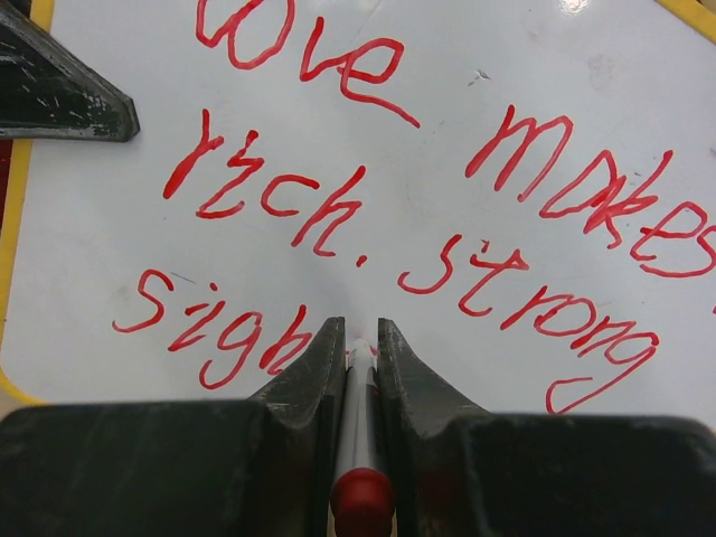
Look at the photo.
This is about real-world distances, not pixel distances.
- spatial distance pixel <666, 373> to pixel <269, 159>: 21cm
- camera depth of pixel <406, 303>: 19cm
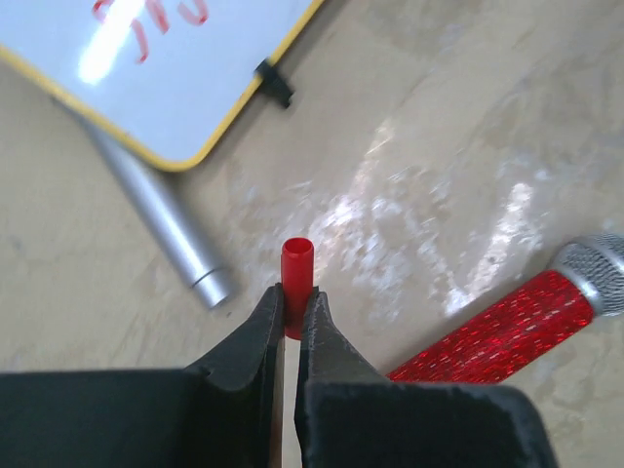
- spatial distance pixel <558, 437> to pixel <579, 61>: 26cm
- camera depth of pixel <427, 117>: 28cm
